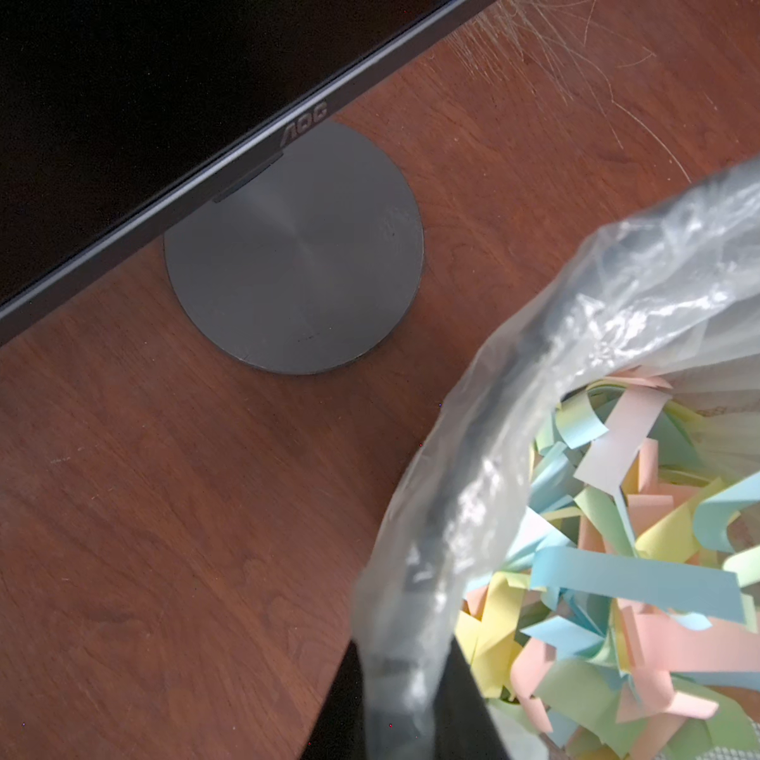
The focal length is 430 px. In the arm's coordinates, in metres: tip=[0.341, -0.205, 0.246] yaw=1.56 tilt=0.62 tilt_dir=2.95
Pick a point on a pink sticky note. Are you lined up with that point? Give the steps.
Pink sticky note: pixel (607, 463)
Going straight down, the gripper lands at: (409, 625)
Offset right in the image: about 0.106 m
Offset up in the image: about 0.029 m
Image right, in the arm's axes = (cos(yaw), sin(yaw)) = (cos(1.56), sin(1.56)) = (0.011, 1.000)
Image up, in the arm's axes = (-sin(yaw), cos(yaw)) = (-1.000, 0.011)
Move = offset right * image right + offset up * image up = 0.106 * (0.011, 1.000) + 0.029 * (-1.000, 0.011) = (-0.028, 0.106) m
New position = tip + move = (0.341, -0.205) + (-0.028, 0.106) = (0.313, -0.099) m
Length of the move = sqrt((-0.028)^2 + 0.106^2) = 0.110 m
Lined up (within 0.02 m)? 0.110 >= 0.02, so no
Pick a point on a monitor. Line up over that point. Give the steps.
Monitor: pixel (19, 135)
Going straight down, the gripper lands at: (409, 625)
Offset right in the image: about -0.107 m
Offset up in the image: about 0.119 m
Image right, in the arm's axes = (cos(yaw), sin(yaw)) = (cos(1.56), sin(1.56)) = (0.011, 1.000)
Image up, in the arm's axes = (-sin(yaw), cos(yaw)) = (-1.000, 0.011)
Move = offset right * image right + offset up * image up = -0.107 * (0.011, 1.000) + 0.119 * (-1.000, 0.011) = (-0.120, -0.106) m
New position = tip + move = (0.341, -0.205) + (-0.120, -0.106) = (0.221, -0.311) m
Length of the move = sqrt((-0.120)^2 + (-0.106)^2) = 0.160 m
Already lined up (within 0.02 m)? 0.160 >= 0.02, so no
